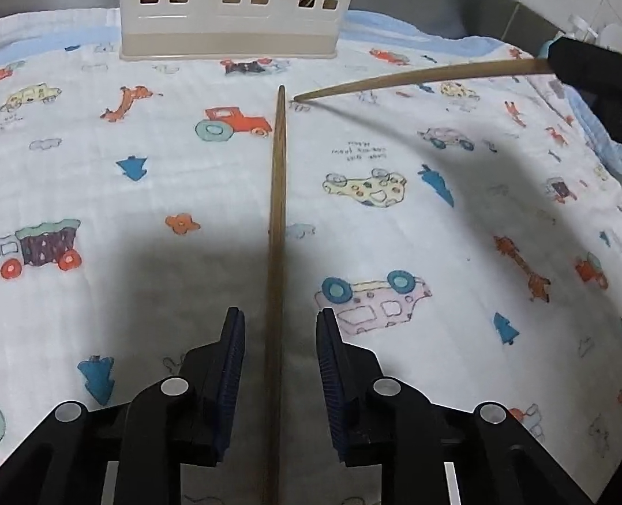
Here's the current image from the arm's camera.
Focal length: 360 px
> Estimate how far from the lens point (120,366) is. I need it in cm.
11.0 cm.
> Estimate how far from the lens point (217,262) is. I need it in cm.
14.5 cm.
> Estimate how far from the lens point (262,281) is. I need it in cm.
14.5 cm.
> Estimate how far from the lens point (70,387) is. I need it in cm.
9.9 cm.
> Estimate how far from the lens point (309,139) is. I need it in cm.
20.6 cm.
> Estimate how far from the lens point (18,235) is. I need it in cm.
12.2 cm.
